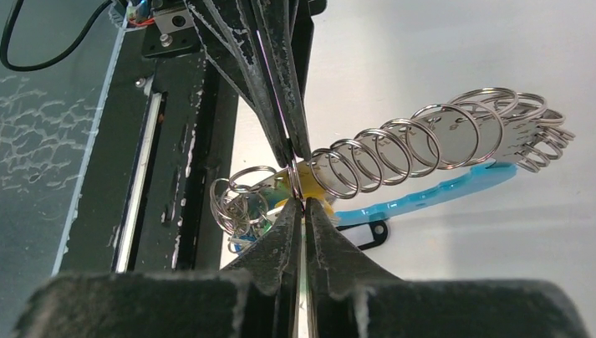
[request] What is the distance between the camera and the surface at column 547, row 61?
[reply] 26.6 cm
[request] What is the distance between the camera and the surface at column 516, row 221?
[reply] 23.5 cm
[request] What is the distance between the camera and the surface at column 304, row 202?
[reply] 13.8 cm
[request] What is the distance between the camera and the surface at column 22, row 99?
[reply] 43.7 cm
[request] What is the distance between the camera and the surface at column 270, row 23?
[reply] 11.5 cm
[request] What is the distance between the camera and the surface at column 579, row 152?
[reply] 23.8 cm
